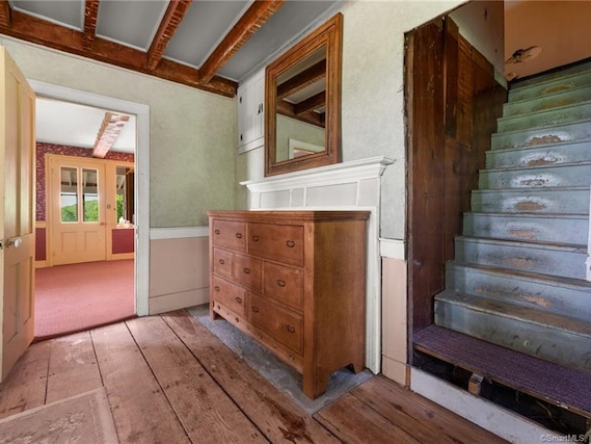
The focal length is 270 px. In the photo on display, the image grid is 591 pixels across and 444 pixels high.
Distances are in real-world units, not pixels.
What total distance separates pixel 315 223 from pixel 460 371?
4.12 ft

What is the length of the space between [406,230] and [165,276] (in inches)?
95.4

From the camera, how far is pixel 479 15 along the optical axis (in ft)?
8.32

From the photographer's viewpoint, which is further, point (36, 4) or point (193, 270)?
point (193, 270)

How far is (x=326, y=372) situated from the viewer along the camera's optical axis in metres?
1.59

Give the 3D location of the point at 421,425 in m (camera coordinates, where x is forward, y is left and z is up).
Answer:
(1.35, -0.63, -1.02)

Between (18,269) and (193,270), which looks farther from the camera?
(193,270)

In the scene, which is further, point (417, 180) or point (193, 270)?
point (193, 270)

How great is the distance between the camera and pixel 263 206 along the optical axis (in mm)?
2817

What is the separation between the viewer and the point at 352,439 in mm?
1278

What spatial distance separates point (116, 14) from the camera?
2136 mm

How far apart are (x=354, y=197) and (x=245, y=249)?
896 millimetres

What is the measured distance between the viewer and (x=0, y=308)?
1.64m

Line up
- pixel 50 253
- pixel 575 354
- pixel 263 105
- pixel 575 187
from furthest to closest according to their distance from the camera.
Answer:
pixel 50 253
pixel 263 105
pixel 575 187
pixel 575 354

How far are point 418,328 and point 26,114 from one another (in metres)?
3.16

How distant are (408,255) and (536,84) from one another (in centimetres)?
285

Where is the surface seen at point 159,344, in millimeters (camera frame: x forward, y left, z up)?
(2162, 1085, -978)

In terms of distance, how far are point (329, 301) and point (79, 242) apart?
6.37 m

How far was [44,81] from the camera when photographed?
226 cm

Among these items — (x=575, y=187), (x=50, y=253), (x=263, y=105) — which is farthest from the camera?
(x=50, y=253)

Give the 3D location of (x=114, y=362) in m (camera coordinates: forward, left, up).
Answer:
(1.91, 1.27, -0.99)

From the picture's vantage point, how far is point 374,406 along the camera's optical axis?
1.49 m

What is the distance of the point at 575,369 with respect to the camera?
4.39 feet
